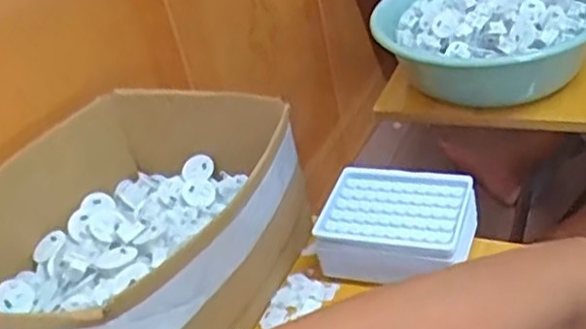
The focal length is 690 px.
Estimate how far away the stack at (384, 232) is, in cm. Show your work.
Edge pixels: (312, 228), (477, 226)
True span ≈ 15.5 cm
Apparent span = √((477 - 312)² + (228 - 226)²) = 165 px
Distance = focal length · true span / apparent span = 690 · 15.5 / 165 = 64.8 cm
